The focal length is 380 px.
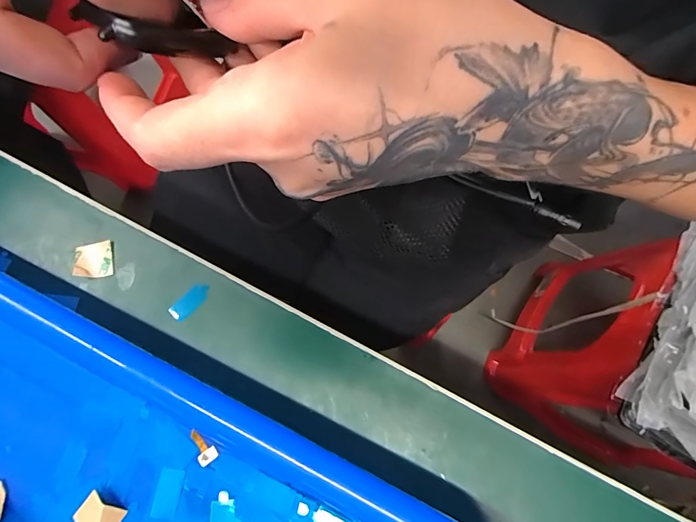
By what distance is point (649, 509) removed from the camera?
0.141 m

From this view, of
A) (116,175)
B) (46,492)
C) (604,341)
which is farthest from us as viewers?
(116,175)

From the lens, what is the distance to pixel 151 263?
16.1 cm

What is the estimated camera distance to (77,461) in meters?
0.136

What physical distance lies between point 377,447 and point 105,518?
0.095m

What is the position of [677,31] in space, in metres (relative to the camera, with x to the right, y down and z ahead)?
(0.160, -0.112, 0.189)

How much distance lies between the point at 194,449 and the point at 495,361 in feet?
2.630

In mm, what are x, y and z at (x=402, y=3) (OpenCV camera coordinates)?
(15, -69, 105)

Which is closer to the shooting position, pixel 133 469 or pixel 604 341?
pixel 133 469

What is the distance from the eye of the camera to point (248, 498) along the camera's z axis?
0.424 ft

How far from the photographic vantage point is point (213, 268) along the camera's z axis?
161 millimetres

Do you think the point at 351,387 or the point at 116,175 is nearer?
the point at 351,387

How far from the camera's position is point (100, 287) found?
0.523 feet

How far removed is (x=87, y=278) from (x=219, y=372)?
7.0 cm

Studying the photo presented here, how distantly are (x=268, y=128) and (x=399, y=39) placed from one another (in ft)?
0.139

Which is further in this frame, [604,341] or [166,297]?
[604,341]

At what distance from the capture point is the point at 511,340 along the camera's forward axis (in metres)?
0.773

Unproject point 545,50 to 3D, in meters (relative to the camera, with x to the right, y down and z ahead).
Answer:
(0.055, -0.059, 0.108)

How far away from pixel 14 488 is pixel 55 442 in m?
0.019

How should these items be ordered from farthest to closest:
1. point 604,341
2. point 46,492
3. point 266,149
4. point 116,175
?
point 116,175
point 604,341
point 46,492
point 266,149

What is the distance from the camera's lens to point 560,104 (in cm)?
11.5

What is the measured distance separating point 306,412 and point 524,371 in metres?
0.689

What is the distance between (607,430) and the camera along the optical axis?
2.650 feet
